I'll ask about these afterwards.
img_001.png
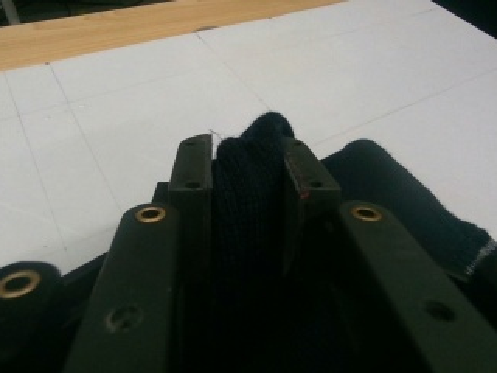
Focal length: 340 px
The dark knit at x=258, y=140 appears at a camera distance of 10.6cm.
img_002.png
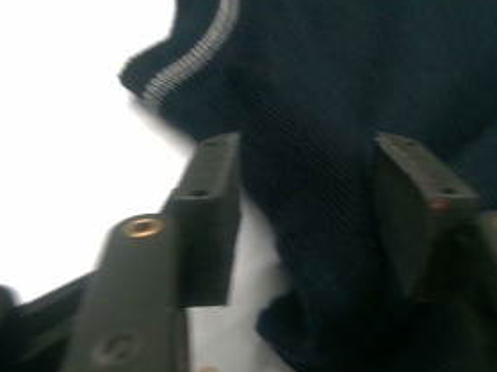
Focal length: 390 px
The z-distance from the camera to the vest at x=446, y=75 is 16.1cm.
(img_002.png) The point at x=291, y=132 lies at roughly 12.2cm from the camera.
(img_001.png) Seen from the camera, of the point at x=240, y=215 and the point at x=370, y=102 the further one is the point at x=370, y=102.
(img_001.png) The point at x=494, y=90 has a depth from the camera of 30.0cm.
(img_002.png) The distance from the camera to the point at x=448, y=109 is 15.5cm.
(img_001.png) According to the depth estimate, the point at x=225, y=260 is 9.0cm from the camera.
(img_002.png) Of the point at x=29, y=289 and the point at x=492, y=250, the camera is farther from the point at x=29, y=289.
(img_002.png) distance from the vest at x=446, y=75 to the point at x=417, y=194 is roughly 10.6cm
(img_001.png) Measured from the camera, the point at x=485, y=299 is 6.3cm away.
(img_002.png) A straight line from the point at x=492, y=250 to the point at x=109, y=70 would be 16.6cm long.
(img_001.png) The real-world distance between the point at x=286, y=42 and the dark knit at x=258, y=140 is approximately 22.4cm.
